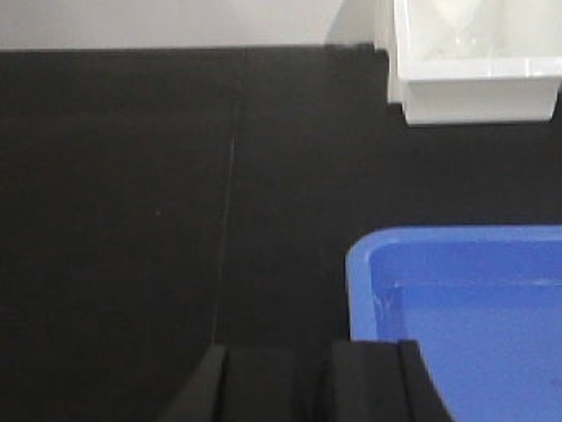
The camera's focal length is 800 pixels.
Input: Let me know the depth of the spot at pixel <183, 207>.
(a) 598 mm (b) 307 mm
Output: a
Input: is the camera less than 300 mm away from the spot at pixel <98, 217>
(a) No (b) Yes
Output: a
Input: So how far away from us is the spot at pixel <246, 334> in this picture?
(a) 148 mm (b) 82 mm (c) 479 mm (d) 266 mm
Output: c
